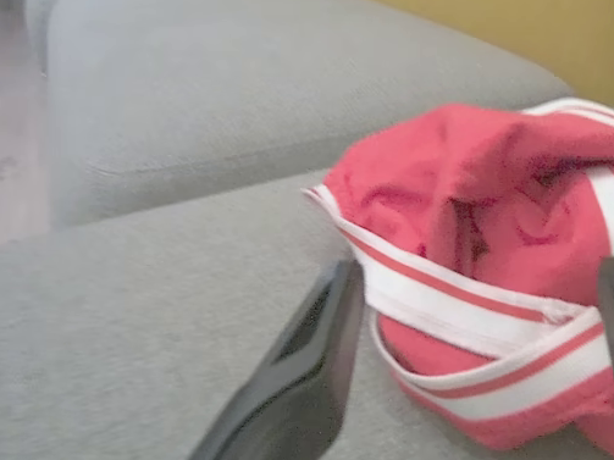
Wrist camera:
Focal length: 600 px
pixel (4, 453)/pixel (127, 255) closer to camera = Pixel (4, 453).
pixel (86, 189) z-depth = 55.0cm.
pixel (368, 458) z-depth = 18.0cm.
closer one (pixel (281, 142), pixel (532, 184)) = Pixel (532, 184).
depth of pixel (440, 221) = 18.4cm.
